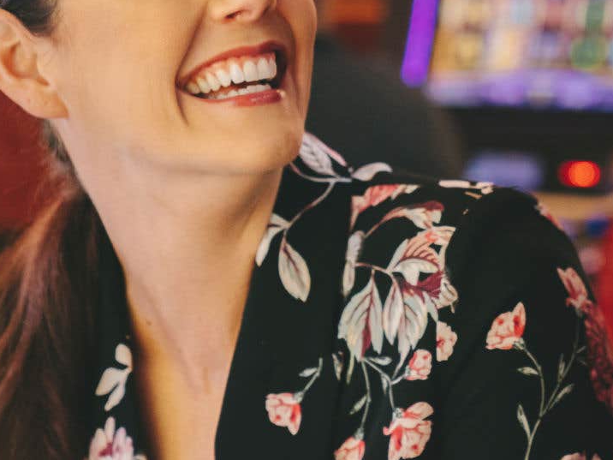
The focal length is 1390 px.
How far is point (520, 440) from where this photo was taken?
111cm

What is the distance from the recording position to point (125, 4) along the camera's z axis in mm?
1095

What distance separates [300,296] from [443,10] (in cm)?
280

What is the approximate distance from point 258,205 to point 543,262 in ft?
0.82

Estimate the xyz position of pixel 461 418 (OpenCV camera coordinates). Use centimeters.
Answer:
(13, 15, 114)

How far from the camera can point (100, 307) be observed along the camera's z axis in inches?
51.3

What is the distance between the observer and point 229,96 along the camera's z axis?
1111 mm

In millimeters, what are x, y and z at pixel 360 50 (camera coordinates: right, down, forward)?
(211, -697, 5387)

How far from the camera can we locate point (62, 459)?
1245 millimetres

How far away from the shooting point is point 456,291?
3.82 feet

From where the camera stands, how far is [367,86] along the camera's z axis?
2.02 meters

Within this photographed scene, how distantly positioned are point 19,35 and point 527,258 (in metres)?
0.46

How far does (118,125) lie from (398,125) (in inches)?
37.3

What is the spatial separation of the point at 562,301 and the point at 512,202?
0.11 metres

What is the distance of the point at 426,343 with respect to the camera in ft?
3.80

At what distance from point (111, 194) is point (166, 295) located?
0.35ft

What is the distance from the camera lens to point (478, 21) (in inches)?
152

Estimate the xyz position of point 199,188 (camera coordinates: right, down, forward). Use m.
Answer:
(-0.09, -0.03, 1.15)
